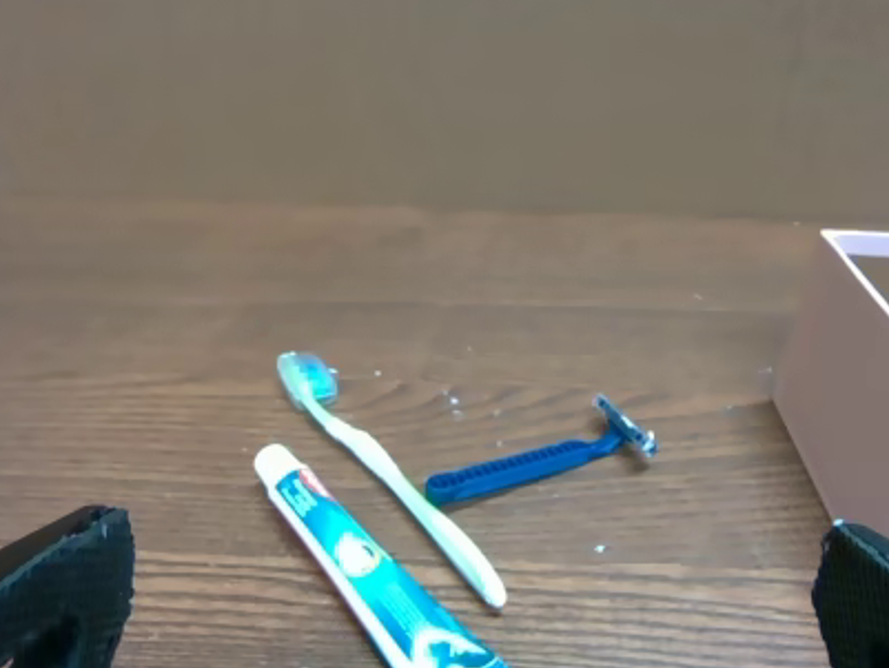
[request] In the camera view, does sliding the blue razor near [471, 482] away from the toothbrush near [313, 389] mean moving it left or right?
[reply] Right.
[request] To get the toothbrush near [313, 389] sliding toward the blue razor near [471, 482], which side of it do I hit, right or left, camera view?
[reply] Left.
